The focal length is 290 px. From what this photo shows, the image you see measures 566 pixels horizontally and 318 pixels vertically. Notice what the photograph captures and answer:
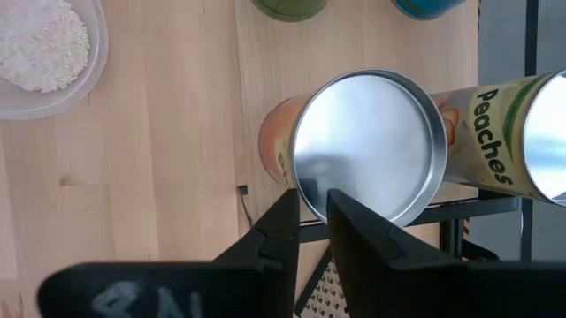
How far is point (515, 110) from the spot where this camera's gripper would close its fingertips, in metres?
0.117

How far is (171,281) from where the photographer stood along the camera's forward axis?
0.033 m

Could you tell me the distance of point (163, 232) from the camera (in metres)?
0.329

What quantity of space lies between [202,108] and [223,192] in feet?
0.333

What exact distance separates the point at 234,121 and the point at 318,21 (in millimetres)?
168

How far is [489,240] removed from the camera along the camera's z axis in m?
1.487

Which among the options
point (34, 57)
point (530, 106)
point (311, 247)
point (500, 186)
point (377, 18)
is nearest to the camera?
point (530, 106)

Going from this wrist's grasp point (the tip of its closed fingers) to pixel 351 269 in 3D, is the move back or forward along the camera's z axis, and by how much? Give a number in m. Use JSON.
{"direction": "back", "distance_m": 0.030}

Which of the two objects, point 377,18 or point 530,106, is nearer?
point 530,106

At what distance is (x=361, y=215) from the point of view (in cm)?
8.3

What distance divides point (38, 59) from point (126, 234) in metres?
0.200

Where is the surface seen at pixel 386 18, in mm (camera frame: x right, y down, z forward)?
(79, -106, 216)

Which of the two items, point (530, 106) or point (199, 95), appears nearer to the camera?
point (530, 106)

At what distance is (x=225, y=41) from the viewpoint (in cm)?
33.1

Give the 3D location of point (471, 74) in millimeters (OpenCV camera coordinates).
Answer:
(157, -69, 235)

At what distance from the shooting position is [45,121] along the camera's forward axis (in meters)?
0.297

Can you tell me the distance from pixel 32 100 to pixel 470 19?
0.404 m

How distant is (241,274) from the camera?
1.33 inches

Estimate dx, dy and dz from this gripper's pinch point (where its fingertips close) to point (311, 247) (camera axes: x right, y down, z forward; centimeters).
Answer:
(2.8, 9.7, 26.1)

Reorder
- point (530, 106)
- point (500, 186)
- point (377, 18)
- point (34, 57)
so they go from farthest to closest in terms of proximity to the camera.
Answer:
point (34, 57) > point (377, 18) > point (500, 186) > point (530, 106)

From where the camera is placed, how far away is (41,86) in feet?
0.930

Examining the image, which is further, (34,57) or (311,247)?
(311,247)

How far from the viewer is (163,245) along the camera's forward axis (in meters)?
0.330

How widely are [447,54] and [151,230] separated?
0.342 metres

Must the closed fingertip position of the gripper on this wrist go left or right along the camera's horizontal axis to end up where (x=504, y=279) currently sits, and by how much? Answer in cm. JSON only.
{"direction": "right", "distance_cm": 1.6}

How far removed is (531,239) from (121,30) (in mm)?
1982

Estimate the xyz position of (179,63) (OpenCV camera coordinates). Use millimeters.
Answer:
(-115, -108, 322)
